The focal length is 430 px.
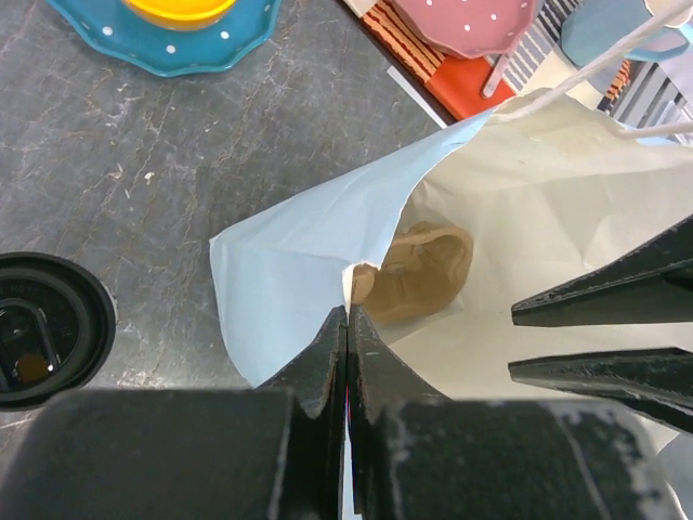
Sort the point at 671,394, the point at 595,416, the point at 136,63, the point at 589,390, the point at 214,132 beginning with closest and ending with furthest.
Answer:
the point at 595,416 < the point at 671,394 < the point at 589,390 < the point at 136,63 < the point at 214,132

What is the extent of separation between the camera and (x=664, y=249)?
0.111 meters

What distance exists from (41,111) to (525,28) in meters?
0.493

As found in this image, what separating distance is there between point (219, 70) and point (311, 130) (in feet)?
0.316

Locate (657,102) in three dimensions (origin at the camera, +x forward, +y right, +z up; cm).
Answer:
(57.9, 42.1, 21.9)

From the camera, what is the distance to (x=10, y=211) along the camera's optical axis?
0.326 m

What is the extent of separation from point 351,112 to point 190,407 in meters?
0.425

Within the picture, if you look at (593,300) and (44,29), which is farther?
(44,29)

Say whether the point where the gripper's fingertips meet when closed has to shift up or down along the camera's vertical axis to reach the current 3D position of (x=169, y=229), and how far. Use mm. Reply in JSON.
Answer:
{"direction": "up", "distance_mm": 47}

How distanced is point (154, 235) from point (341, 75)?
237mm

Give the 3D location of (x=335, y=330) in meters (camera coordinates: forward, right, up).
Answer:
(0.116, -0.005, -0.019)

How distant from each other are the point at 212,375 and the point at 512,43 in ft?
1.545

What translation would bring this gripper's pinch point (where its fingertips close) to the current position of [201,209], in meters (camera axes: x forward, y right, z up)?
(0.226, -0.132, 0.064)

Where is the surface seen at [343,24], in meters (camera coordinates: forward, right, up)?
(0.426, -0.009, 0.240)

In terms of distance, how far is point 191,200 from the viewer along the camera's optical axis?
0.372 m

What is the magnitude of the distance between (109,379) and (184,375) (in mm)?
58

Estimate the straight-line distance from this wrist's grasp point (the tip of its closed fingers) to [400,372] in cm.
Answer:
6.2

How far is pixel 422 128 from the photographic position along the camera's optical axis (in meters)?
0.454

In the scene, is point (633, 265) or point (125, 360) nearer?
point (633, 265)

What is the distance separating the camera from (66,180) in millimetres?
340

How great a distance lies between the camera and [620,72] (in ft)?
1.807

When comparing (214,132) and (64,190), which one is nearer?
(64,190)

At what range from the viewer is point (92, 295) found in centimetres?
24.5

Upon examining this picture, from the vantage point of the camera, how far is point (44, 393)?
22.9 centimetres

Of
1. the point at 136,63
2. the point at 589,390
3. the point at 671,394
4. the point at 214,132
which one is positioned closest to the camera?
the point at 671,394

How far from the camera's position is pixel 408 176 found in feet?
0.493

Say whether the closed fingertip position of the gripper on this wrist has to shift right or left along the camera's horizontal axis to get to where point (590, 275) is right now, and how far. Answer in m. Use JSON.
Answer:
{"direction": "right", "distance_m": 0.075}
